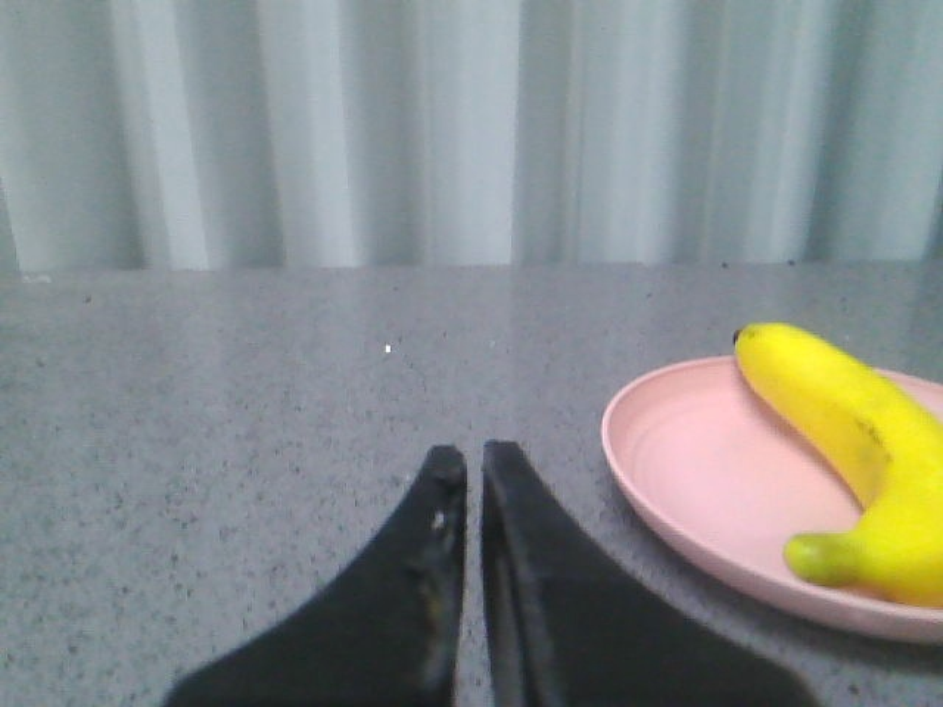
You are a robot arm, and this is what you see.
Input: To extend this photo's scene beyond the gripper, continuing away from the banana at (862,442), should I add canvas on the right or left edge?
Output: left
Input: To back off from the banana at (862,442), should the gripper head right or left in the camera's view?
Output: left
